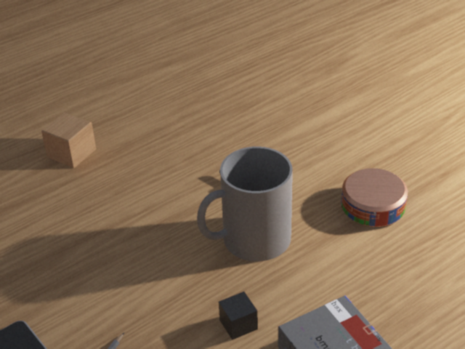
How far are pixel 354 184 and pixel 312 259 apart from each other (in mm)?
123

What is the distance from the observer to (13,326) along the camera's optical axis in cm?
98.3

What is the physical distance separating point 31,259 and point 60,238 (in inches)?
1.87

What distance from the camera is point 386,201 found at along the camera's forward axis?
3.567 feet

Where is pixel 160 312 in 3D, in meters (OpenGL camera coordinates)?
(-0.085, -0.163, -1.003)

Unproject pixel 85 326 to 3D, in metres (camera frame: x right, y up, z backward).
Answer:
(-0.171, -0.177, -0.990)

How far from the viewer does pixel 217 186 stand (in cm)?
117.2

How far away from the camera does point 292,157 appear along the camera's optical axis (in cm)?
121.5

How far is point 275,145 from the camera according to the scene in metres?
1.24

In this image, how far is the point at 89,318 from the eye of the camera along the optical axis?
3.279 feet

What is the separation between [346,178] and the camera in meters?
1.13

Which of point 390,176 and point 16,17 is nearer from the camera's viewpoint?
point 390,176

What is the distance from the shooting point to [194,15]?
153.0 cm

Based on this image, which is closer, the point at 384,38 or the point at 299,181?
the point at 299,181

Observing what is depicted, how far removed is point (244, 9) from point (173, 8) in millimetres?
131

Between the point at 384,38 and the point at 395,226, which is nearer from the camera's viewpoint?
the point at 395,226

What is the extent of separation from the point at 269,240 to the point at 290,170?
0.09 m
